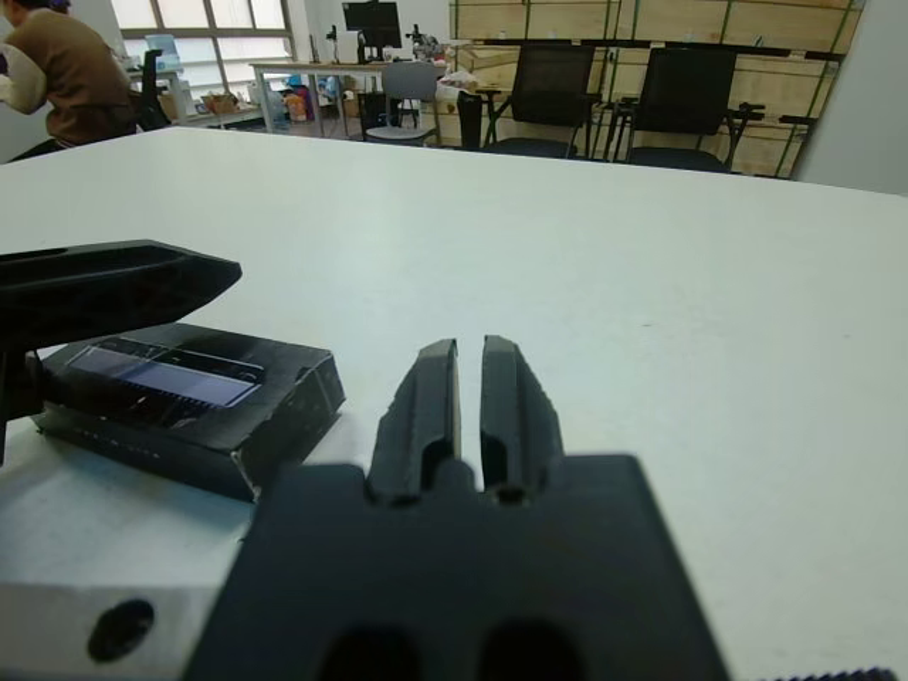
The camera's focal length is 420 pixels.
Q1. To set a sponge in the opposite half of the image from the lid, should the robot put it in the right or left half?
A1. right

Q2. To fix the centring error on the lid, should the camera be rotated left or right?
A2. left

